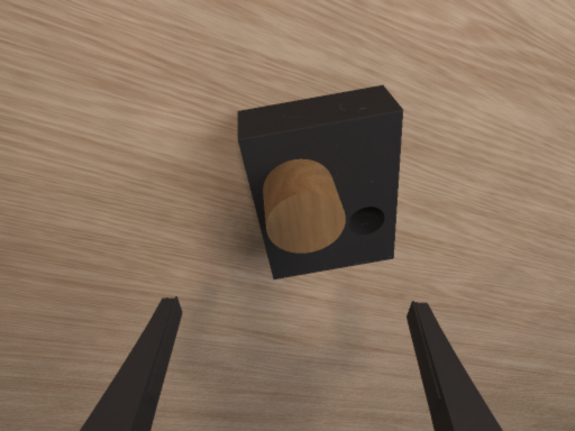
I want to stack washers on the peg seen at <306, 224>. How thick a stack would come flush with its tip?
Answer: About 1 inch
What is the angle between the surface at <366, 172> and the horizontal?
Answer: About 0°
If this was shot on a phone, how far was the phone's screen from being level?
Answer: About 40°
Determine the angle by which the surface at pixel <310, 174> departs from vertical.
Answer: About 0°
